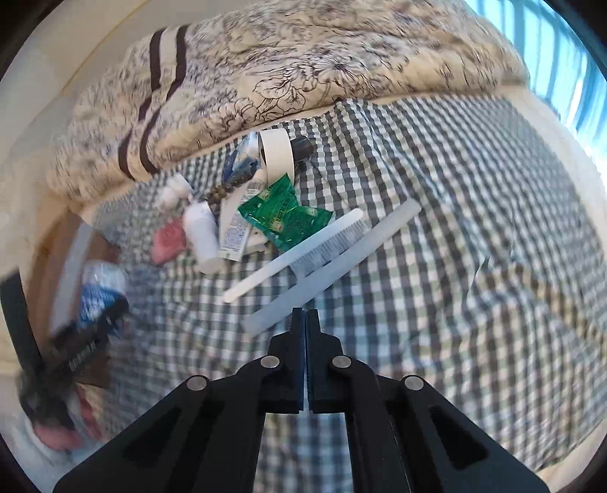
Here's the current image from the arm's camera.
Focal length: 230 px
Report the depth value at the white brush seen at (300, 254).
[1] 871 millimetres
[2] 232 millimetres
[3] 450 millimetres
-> [2] 232 millimetres
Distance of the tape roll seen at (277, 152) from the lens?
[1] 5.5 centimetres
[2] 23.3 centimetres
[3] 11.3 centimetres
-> [2] 23.3 centimetres
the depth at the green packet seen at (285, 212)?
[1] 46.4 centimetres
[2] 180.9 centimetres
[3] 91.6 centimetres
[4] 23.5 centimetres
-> [4] 23.5 centimetres
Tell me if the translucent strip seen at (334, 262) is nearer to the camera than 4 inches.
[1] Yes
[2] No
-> [2] No
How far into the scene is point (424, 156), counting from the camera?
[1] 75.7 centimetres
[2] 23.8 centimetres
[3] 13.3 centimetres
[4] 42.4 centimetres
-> [2] 23.8 centimetres
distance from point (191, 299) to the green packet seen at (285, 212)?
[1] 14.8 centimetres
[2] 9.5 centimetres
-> [1] 14.8 centimetres
